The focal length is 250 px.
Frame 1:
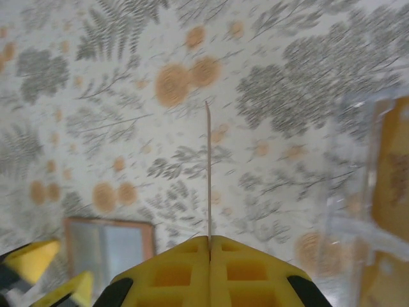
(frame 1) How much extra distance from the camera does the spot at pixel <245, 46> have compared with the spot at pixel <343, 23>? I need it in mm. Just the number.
36
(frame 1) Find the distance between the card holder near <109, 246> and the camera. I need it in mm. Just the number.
327
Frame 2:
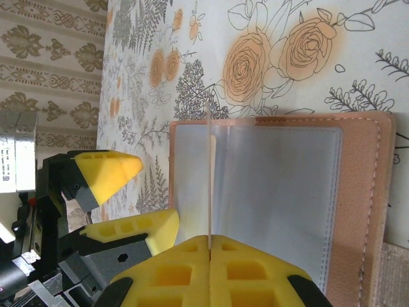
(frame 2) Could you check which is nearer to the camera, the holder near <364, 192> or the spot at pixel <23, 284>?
holder near <364, 192>
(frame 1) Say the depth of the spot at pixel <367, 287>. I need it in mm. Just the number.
165
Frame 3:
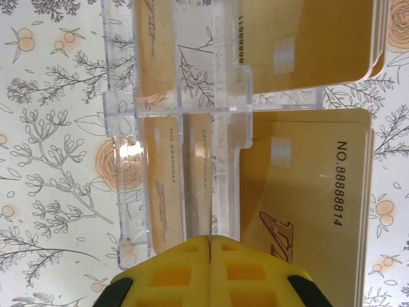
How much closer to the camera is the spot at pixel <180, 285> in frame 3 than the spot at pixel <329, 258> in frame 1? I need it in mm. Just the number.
144
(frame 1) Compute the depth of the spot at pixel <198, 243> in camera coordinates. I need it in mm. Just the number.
83
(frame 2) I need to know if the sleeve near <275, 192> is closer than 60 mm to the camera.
no
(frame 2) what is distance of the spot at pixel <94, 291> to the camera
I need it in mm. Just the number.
149
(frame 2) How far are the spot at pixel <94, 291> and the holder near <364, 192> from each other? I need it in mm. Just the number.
154
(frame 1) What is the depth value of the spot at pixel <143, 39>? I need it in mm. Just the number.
289
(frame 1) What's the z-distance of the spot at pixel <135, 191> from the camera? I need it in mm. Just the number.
303
